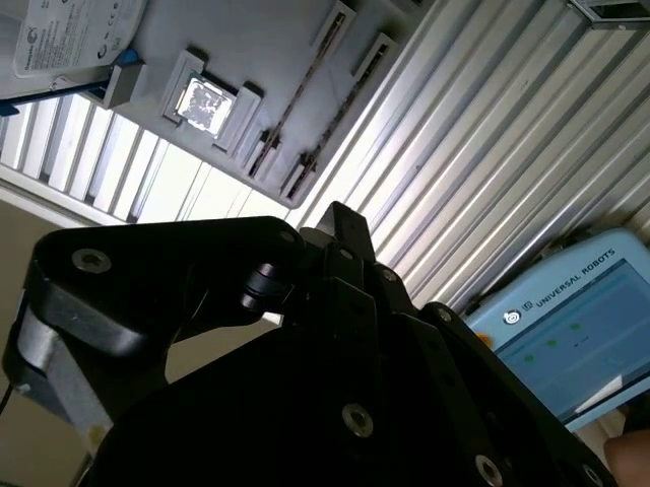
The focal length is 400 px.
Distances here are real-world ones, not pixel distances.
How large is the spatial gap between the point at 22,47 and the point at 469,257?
0.367 metres

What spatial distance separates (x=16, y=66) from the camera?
190 millimetres

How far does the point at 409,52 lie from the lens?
0.304m

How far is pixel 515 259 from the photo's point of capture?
395 millimetres

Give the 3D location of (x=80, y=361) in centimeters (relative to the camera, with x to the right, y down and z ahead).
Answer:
(-4.1, 2.0, 6.6)

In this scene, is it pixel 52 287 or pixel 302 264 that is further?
pixel 302 264

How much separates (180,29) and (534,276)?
35.7cm

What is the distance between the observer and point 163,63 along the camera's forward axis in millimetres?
299

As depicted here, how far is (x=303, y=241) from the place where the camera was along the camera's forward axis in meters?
0.114

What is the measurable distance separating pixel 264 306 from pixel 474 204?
0.999 feet

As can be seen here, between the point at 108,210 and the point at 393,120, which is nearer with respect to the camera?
the point at 393,120

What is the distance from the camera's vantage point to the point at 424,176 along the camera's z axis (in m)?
0.352

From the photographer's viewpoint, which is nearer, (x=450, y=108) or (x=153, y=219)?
(x=450, y=108)

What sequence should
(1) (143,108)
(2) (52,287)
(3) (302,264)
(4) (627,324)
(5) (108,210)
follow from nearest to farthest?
(2) (52,287) → (3) (302,264) → (1) (143,108) → (5) (108,210) → (4) (627,324)

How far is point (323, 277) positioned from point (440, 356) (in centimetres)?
3.4

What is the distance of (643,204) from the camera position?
367 mm

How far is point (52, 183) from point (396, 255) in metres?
0.321

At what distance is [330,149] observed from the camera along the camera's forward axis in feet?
1.091

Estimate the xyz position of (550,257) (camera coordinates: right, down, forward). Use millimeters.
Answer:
(204, 13, 359)

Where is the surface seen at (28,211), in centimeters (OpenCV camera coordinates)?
(-27.7, -2.9, 37.4)

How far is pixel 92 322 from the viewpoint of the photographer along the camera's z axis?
6.7 cm

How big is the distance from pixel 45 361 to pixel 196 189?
29.9 cm

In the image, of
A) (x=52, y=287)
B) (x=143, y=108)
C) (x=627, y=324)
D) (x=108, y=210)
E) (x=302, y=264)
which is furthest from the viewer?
(x=627, y=324)
